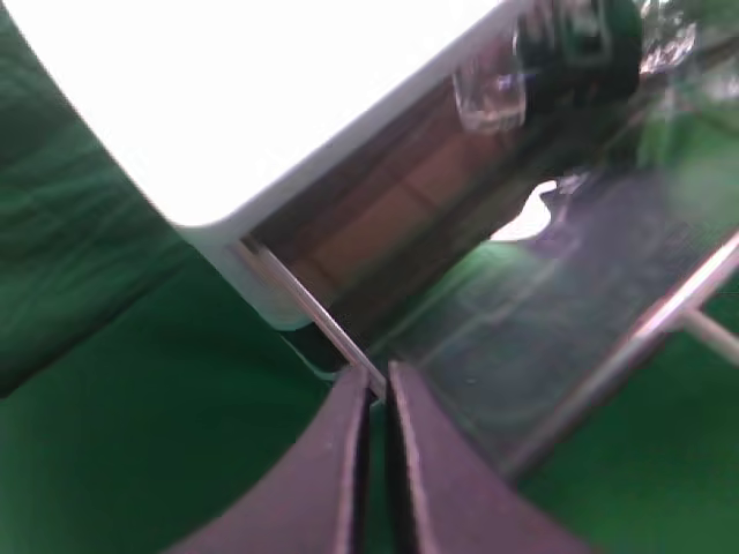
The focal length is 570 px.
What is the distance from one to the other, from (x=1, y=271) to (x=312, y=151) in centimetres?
40.1

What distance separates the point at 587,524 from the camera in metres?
0.407

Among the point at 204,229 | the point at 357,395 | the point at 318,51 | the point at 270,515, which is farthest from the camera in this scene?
the point at 318,51

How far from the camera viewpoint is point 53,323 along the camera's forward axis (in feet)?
1.855

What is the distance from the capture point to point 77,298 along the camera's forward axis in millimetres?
567

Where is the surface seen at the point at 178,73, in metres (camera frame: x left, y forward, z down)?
(0.095, 0.284, -0.092)

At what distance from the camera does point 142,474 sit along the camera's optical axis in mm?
493

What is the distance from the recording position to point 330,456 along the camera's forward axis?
0.270ft

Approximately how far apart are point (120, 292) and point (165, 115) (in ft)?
1.234

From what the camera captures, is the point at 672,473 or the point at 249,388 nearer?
the point at 672,473

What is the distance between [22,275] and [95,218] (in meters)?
0.079

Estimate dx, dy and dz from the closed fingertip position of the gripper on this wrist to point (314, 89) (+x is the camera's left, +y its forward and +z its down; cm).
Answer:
(2.7, 14.0, -10.9)

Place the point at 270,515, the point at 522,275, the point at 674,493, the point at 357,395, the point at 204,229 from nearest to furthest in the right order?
the point at 270,515, the point at 357,395, the point at 204,229, the point at 674,493, the point at 522,275

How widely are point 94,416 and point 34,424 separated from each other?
6.1 cm

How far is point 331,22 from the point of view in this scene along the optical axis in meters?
0.280

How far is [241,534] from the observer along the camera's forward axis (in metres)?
0.063

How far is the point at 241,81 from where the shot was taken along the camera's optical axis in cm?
27.3

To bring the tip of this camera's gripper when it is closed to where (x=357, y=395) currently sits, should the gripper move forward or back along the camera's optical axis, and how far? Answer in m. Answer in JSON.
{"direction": "back", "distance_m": 0.020}

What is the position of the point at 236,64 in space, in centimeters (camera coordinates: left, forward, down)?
(6.5, 28.0, -9.5)

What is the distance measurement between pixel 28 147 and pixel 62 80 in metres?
0.197

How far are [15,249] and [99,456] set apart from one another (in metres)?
0.197

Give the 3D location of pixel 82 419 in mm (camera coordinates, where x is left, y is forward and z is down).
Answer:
(266, 532, 150)

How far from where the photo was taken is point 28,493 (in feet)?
1.656

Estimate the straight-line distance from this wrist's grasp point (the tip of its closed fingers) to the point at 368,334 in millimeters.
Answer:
351

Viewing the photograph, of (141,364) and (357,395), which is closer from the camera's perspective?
(357,395)

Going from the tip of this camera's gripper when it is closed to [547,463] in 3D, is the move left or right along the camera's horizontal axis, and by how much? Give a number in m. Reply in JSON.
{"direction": "right", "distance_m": 0.132}

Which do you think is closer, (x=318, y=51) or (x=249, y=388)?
(x=318, y=51)
